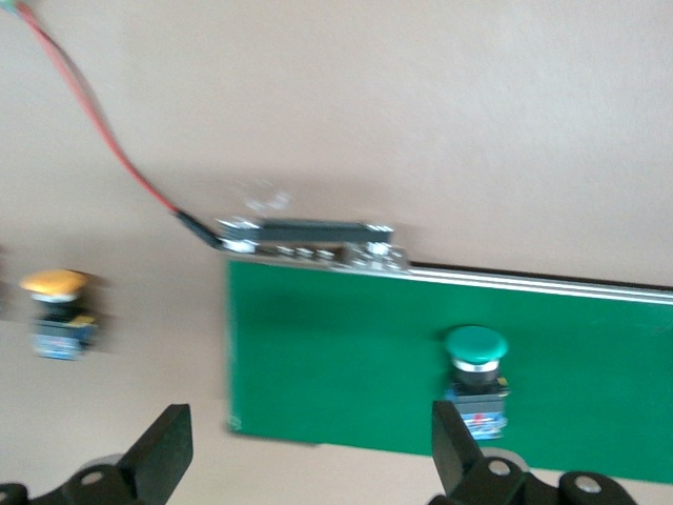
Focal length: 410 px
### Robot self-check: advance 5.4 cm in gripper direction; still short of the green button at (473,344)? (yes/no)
yes

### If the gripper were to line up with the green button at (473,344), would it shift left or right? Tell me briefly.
Right, I think.

